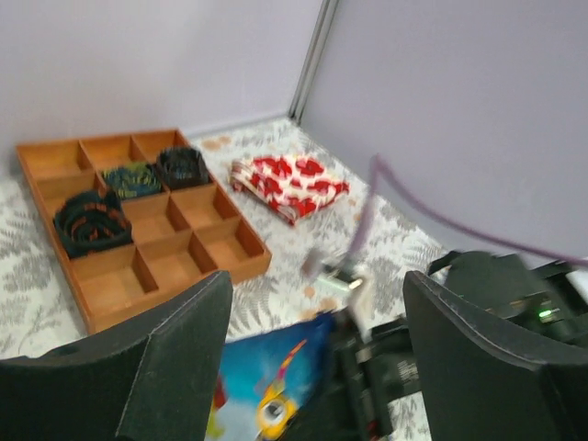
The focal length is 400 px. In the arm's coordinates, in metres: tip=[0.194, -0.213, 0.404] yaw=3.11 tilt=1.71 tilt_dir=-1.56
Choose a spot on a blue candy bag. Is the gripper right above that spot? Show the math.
Blue candy bag: pixel (273, 362)
Where the gripper would land: below the image
Error right in the image ≈ 0.020 m
Error up in the image ≈ 0.066 m
Image right, in the arm's axes = (cos(yaw), sin(yaw)) = (cos(3.11), sin(3.11)) = (-1.000, 0.032)
Image up, in the arm's axes = (-sin(yaw), cos(yaw)) = (-0.032, -1.000)
Move = error right × image right + error up × image up = 0.020 × (-1.000, 0.032) + 0.066 × (-0.032, -1.000) = (-0.022, -0.065) m
New position = tip + move = (0.194, -0.213) + (-0.022, -0.065) = (0.172, -0.278) m
Length of the move = √((-0.022)² + (-0.065)²) = 0.069 m
Lined up (within 0.02 m)? 0.069 ≥ 0.02, so no
